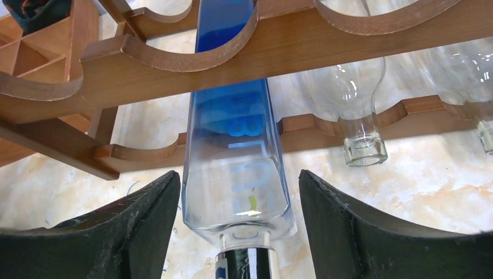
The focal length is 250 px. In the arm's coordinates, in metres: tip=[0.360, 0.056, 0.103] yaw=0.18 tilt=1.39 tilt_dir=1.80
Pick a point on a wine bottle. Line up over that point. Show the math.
Wine bottle: at (235, 145)
Spot straight below the gripper: (240, 175)
Error right in the picture: about -0.002 m
Error up in the picture: about 0.019 m
Picture right, in the arm's axes = (cos(yaw), sin(yaw)) = (cos(0.18), sin(0.18)) = (0.984, 0.179)
Picture up, in the arm's axes = (-sin(yaw), cos(yaw)) = (-0.179, 0.984)
Move = error right * picture right + error up * picture up = -0.002 * (0.984, 0.179) + 0.019 * (-0.179, 0.984) = (-0.005, 0.018) m
Target = tip + move = (0.360, 0.056) + (-0.005, 0.018) = (0.355, 0.074) m
Length of the move = sqrt((-0.005)^2 + 0.018^2) = 0.019 m
Lined up before moving (within 0.02 m)? 0.019 < 0.02, so yes
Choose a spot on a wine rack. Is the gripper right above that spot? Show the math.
Wine rack: at (174, 58)
Spot straight below the gripper: (240, 175)
Error right in the picture: about -0.025 m
Error up in the picture: about 0.053 m
Picture right, in the arm's axes = (cos(yaw), sin(yaw)) = (cos(0.18), sin(0.18)) = (0.984, 0.179)
Picture up, in the arm's axes = (-sin(yaw), cos(yaw)) = (-0.179, 0.984)
Move = error right * picture right + error up * picture up = -0.025 * (0.984, 0.179) + 0.053 * (-0.179, 0.984) = (-0.034, 0.048) m
Target = tip + move = (0.360, 0.056) + (-0.034, 0.048) = (0.326, 0.104) m
Length of the move = sqrt((-0.034)^2 + 0.048^2) = 0.059 m
Lined up (within 0.02 m)? 0.059 >= 0.02, so no
